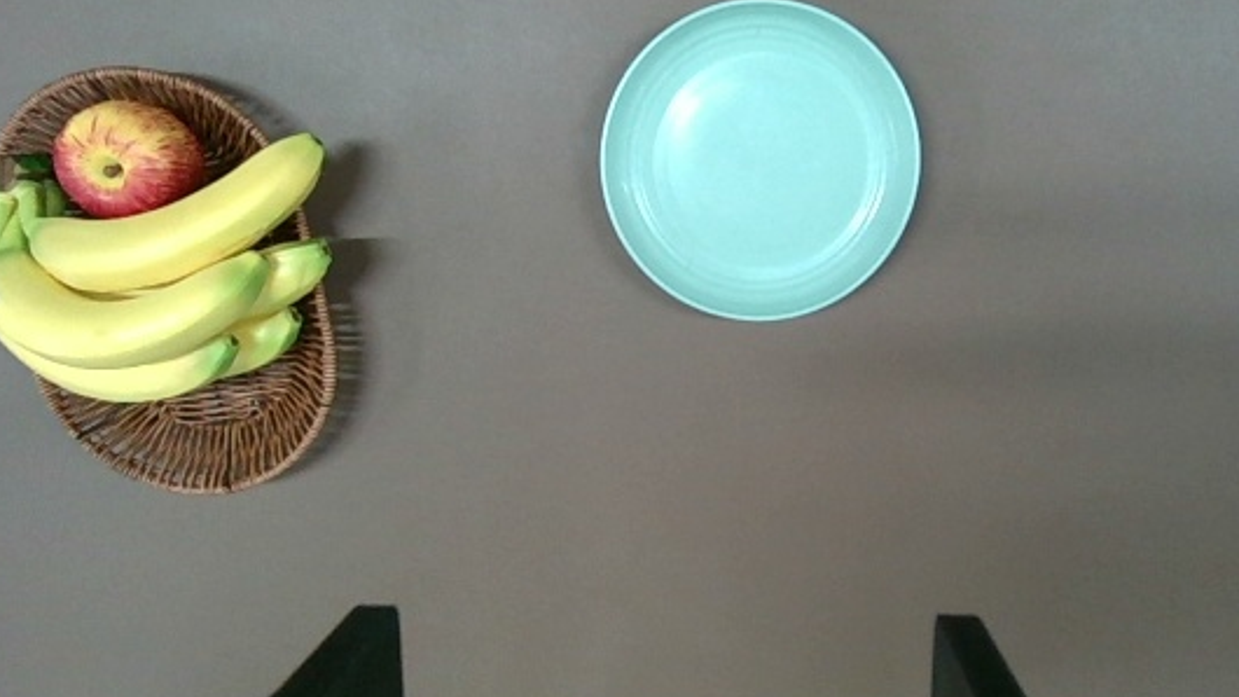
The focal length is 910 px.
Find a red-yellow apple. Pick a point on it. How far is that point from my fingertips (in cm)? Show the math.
Where the fingertips would meet: pixel (668, 666), depth ≈ 16.4 cm
Red-yellow apple: pixel (127, 155), depth ≈ 51.9 cm
Ahead = object depth − fingertip depth = 51.9 − 16.4 = 35.5 cm
Right of the fingertips ≈ -33.5 cm
Down from the fingertips ≈ -15.9 cm
Total distance = √(ahead² + right² + down²) = √(35.5² + (-33.5)² + (-15.9)²) = 51.3 cm
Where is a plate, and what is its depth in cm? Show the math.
Pixel: (760, 136)
Opposite edges: (601, 159), (919, 159)
Apparent size = 919 − 601 = 318 px
Actual size ≈ 19.8 cm
Distance = focal length × actual size / apparent size = 910 × 19.8 / 318 = 56.7 cm
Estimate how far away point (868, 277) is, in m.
0.576
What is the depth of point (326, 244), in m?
0.557
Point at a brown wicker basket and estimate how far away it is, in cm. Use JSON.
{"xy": [237, 431], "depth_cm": 62.0}
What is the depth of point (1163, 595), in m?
0.656
